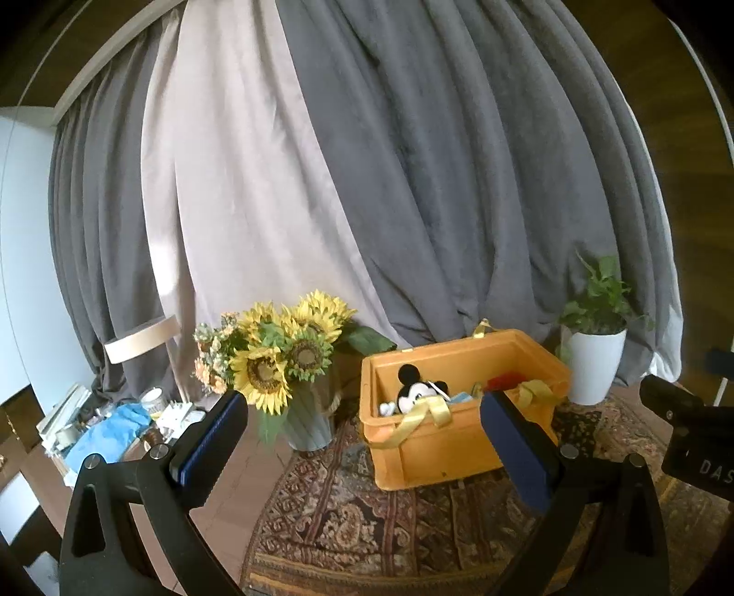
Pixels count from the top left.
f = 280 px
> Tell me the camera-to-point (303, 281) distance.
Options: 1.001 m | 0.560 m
0.560 m
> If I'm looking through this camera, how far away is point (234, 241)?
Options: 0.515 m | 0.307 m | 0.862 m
0.515 m
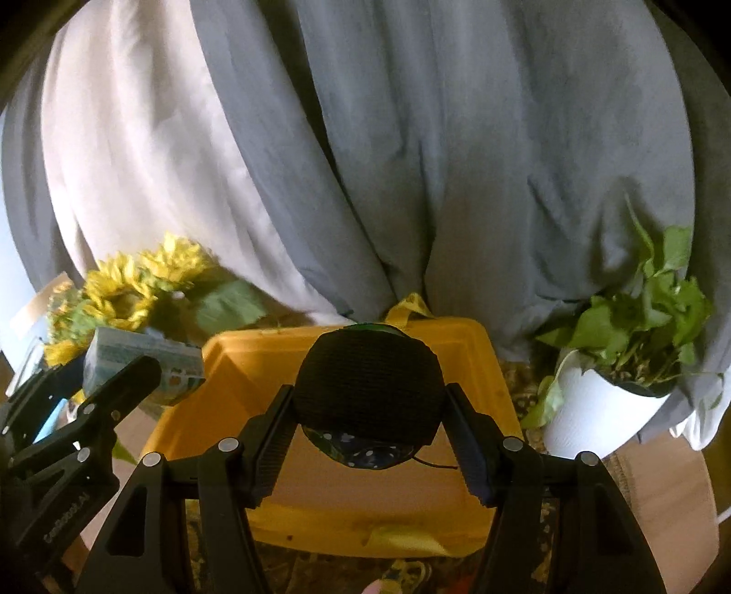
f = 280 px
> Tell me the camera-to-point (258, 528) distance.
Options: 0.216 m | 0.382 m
0.216 m
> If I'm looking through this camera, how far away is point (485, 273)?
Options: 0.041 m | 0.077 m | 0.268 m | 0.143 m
0.268 m
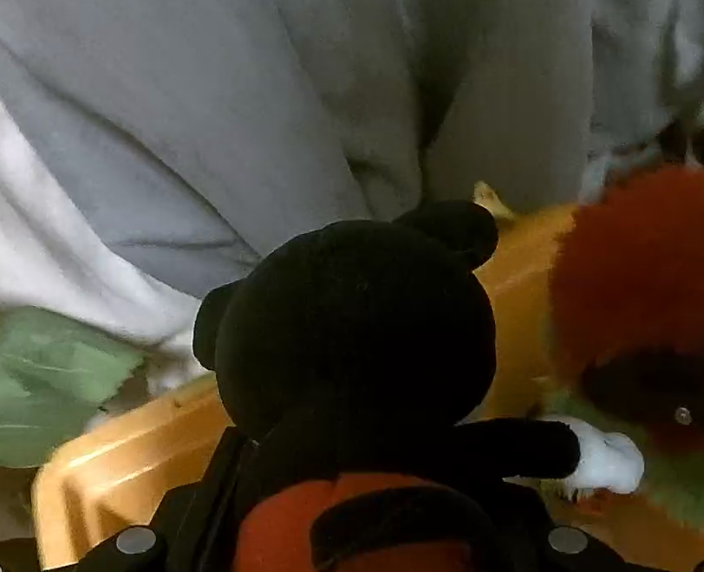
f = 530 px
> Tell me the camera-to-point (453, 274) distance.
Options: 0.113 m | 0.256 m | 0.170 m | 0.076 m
0.113 m
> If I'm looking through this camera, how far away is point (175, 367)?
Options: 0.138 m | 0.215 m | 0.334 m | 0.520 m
0.334 m
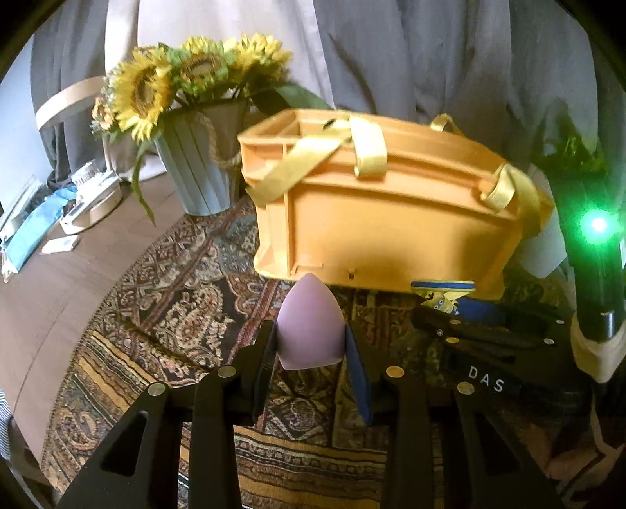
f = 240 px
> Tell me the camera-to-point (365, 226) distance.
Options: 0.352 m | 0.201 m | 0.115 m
0.201 m
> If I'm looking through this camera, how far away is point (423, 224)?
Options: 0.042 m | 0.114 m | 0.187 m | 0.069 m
0.187 m
